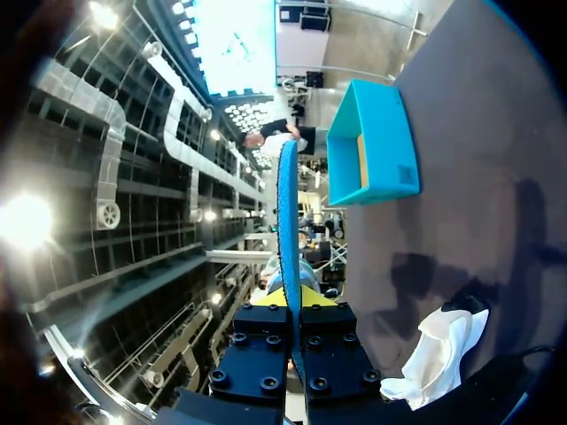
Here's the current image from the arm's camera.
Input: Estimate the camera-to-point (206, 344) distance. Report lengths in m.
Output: about 4.60 m
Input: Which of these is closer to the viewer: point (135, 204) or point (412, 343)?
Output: point (412, 343)
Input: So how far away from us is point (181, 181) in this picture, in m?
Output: about 4.60 m
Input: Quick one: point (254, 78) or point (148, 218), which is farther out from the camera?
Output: point (148, 218)
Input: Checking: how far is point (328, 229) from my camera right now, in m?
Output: about 3.46 m
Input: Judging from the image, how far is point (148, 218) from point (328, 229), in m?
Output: about 4.18 m
